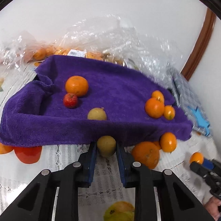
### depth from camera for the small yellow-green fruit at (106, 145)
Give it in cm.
10.9

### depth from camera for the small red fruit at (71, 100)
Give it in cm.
14.1

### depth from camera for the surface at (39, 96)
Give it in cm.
11.9

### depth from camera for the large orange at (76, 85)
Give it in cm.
15.8

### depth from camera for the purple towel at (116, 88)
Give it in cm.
23.2

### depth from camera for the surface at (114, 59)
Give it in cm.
30.6

